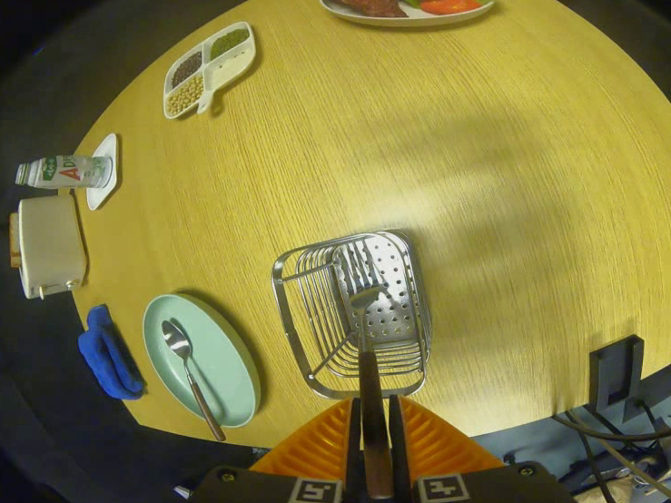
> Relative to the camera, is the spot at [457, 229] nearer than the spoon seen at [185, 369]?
Yes.
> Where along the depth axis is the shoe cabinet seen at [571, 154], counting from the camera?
This photo doesn't show any shoe cabinet.
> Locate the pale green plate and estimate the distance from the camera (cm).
[230, 372], 30.6 cm
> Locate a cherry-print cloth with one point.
I can't answer that: there isn't a cherry-print cloth in the photo.
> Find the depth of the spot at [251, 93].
28.4 cm.
